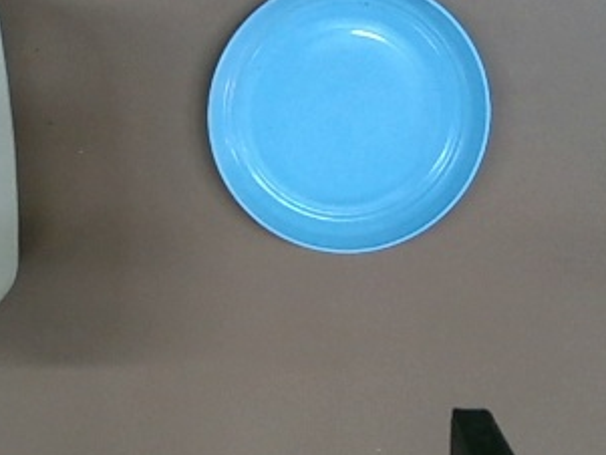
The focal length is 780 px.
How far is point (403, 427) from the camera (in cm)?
62.1
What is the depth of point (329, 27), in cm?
54.8
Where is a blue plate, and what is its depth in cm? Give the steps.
Position in the image: (351, 101)
Edge pixels: (208, 112), (490, 112)
Size in pixels = 490 - 208 = 282 px
Real size ≈ 19.9 cm
Depth = focal length * real size / size in pixels = 780 * 19.9 / 282 = 55.0 cm
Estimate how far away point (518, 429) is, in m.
0.625
